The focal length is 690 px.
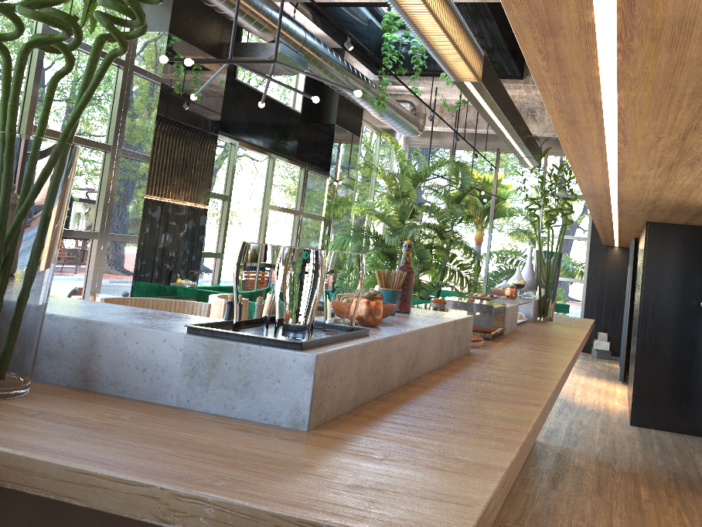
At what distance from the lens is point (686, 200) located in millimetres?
4641

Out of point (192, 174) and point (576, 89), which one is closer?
point (576, 89)

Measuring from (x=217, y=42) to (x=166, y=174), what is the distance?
158 centimetres

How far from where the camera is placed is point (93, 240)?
21.9ft

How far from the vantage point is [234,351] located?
1482 millimetres

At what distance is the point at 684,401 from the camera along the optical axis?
21.3 feet

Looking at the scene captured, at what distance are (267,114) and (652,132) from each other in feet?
22.4

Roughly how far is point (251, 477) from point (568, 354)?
2.27m

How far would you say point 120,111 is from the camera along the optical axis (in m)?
6.65

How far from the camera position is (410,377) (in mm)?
2063

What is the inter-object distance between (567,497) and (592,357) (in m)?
8.02

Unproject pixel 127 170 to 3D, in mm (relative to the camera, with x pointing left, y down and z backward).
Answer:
(2076, -877, -6636)

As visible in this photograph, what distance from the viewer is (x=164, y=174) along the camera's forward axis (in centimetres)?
677

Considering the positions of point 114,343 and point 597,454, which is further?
point 597,454

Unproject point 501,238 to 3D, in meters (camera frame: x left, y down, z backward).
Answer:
(-3.00, -0.48, -13.48)

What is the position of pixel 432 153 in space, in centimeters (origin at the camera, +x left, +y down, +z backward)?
(-169, -228, -1405)

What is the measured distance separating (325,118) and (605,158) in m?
7.30

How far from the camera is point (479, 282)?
13.6 meters

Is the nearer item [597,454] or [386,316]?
[386,316]

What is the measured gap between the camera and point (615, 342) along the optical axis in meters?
12.4

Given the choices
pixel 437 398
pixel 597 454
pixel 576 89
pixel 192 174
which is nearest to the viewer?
pixel 437 398

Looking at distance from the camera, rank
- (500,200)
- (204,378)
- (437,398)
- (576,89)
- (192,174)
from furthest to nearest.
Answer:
(500,200)
(192,174)
(576,89)
(437,398)
(204,378)

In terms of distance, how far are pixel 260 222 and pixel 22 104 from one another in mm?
4019
